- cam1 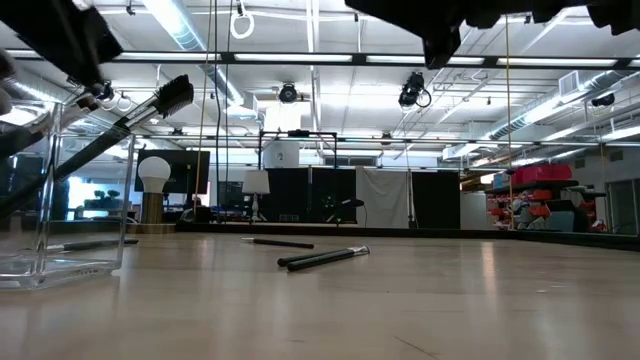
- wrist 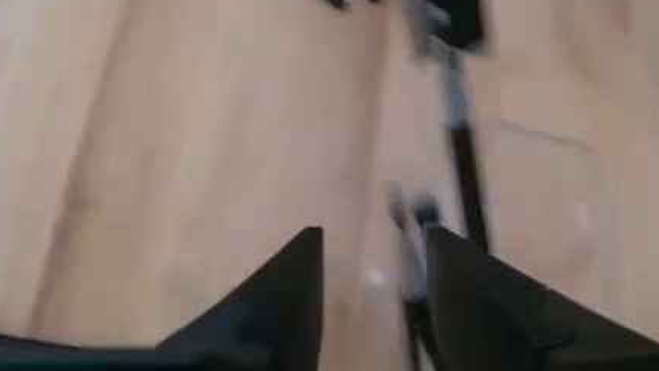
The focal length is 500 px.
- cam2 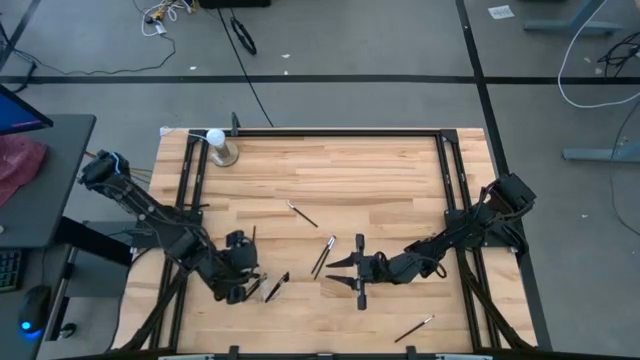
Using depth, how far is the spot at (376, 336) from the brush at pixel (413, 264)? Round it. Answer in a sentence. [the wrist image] From the spot at (376, 336) to the brush at pixel (413, 264) it is 4cm.
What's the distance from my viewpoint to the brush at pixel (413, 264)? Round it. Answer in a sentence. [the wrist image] The photo places the brush at pixel (413, 264) at a depth of 24cm.
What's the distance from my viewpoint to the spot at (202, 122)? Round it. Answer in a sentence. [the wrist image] In camera coordinates, the spot at (202, 122) has a depth of 24cm.
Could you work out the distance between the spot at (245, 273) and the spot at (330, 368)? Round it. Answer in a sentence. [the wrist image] A string stretched from the spot at (245, 273) to the spot at (330, 368) would measure 6cm.
